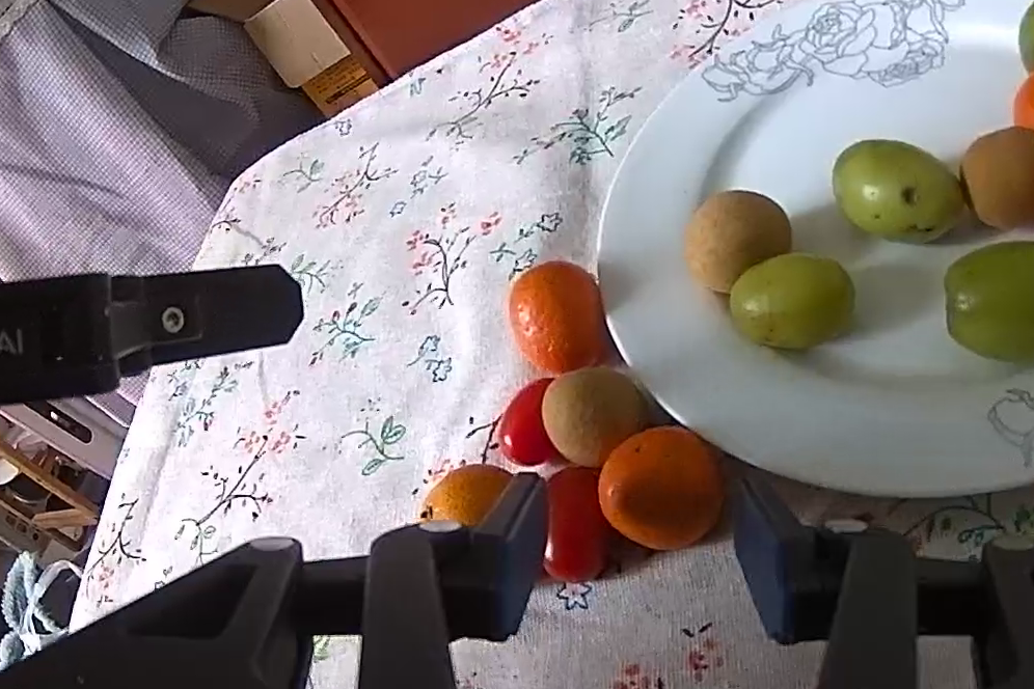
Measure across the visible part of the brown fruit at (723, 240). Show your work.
True span ≈ 3.0 cm
Edges: (687, 266), (777, 204)
Span in pixels = √((777 - 687)² + (266 - 204)²) = 109 px
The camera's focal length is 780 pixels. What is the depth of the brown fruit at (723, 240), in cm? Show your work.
Distance = focal length × true span / span in pixels = 780 × 3.0 / 109 = 21.5 cm
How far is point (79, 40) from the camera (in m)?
0.449
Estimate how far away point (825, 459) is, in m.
0.169
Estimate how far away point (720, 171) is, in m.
0.253
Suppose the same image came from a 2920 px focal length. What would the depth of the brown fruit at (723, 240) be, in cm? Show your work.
Distance = focal length × true span / span in pixels = 2920 × 3.0 / 109 = 80.4 cm
